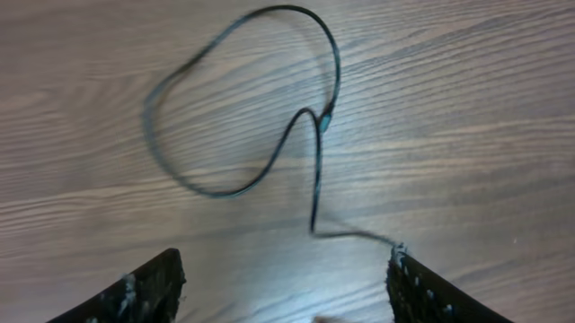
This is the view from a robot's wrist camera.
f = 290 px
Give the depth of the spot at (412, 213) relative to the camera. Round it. 14 inches.
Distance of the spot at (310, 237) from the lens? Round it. 14 inches.
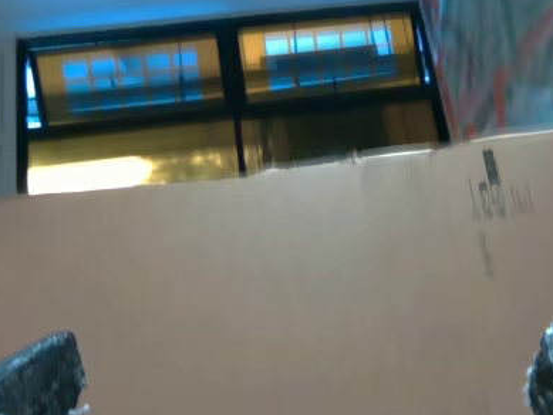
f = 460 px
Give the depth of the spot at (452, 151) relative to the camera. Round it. 32 inches.
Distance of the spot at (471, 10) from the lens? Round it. 82 inches.
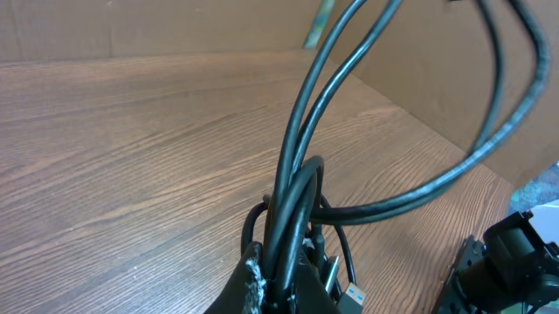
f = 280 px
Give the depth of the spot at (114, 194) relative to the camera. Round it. 15 inches.
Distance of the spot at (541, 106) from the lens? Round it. 28 inches.
